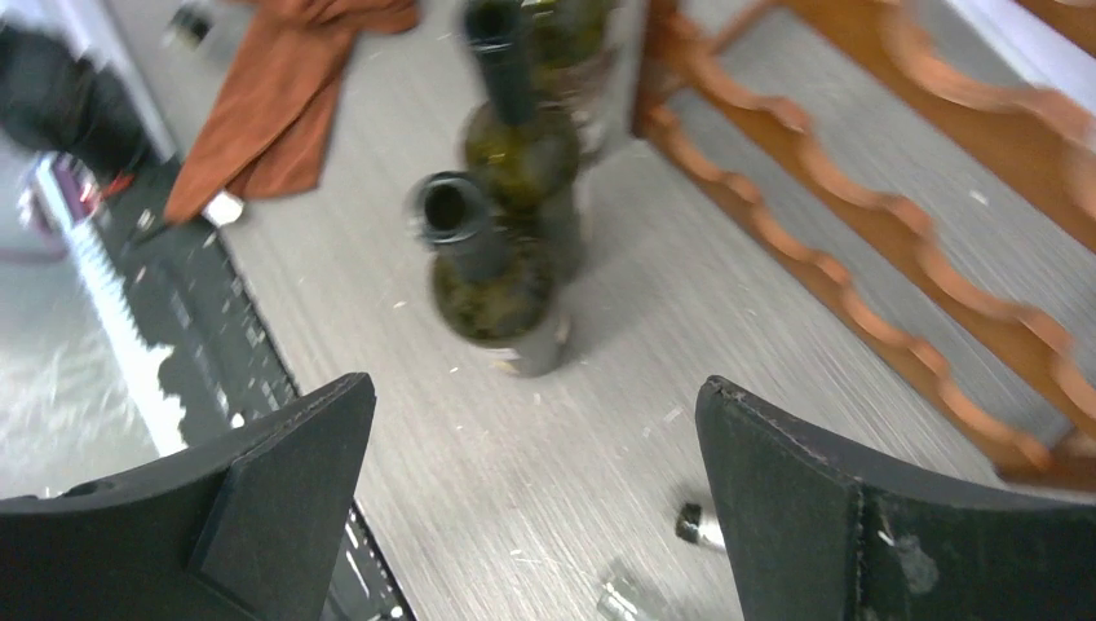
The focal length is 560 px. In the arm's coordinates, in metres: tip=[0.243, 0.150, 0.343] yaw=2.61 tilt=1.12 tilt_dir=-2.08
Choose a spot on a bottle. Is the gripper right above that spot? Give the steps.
Bottle: pixel (462, 232)
Spot straight below the gripper: (553, 434)
Error right in the image ≈ -0.028 m
Error up in the image ≈ 0.061 m
Image right, in the arm's axes = (cos(yaw), sin(yaw)) = (cos(2.61), sin(2.61)) = (-0.862, 0.507)
Image up, in the arm's axes = (-sin(yaw), cos(yaw)) = (-0.507, -0.862)
Move = error right × image right + error up × image up = -0.028 × (-0.862, 0.507) + 0.061 × (-0.507, -0.862) = (-0.007, -0.067) m
New position = tip + move = (0.243, 0.150) + (-0.007, -0.067) = (0.236, 0.083) m
Length of the move = √((-0.007)² + (-0.067)²) = 0.067 m
Lined up (within 0.02 m)? 0.067 ≥ 0.02, so no
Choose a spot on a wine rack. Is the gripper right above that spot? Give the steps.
Wine rack: pixel (1021, 128)
Spot straight below the gripper: (553, 434)
Error right in the image ≈ 0.204 m
Error up in the image ≈ 0.115 m
Image right, in the arm's axes = (cos(yaw), sin(yaw)) = (cos(2.61), sin(2.61)) = (-0.862, 0.507)
Image up, in the arm's axes = (-sin(yaw), cos(yaw)) = (-0.507, -0.862)
Move = error right × image right + error up × image up = 0.204 × (-0.862, 0.507) + 0.115 × (-0.507, -0.862) = (-0.234, 0.004) m
New position = tip + move = (0.243, 0.150) + (-0.234, 0.004) = (0.009, 0.154) m
Length of the move = √((-0.234)² + 0.004²) = 0.234 m
Lined up (within 0.02 m)? 0.234 ≥ 0.02, so no
